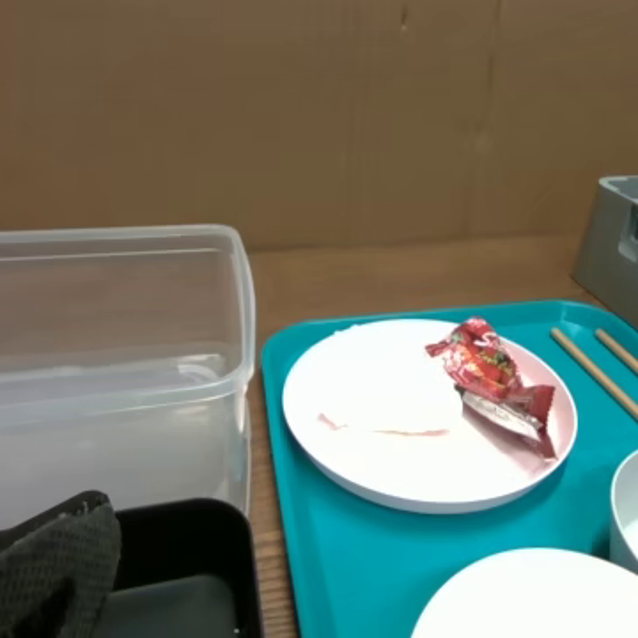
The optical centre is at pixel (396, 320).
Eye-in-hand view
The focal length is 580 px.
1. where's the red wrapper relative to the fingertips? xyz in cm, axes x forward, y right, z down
(29.6, 6.0, 0.1)
